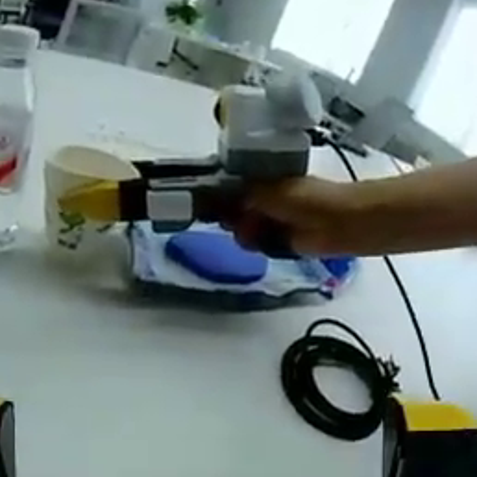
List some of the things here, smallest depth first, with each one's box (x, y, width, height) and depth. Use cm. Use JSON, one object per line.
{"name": "coiled black cable", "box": [281, 318, 118, 124], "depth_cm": 30.1}
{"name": "blue wet wipes package", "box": [128, 222, 227, 87], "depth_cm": 36.5}

